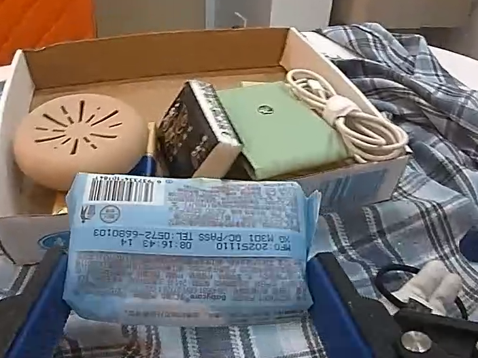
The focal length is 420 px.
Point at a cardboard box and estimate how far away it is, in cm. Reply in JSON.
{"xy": [144, 70], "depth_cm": 35.1}
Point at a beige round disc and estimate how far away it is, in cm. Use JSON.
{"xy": [72, 134], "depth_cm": 23.8}
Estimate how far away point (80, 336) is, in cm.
16.3
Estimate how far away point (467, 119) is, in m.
0.279
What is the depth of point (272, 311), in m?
0.107
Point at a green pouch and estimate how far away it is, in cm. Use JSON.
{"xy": [283, 138], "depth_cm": 24.8}
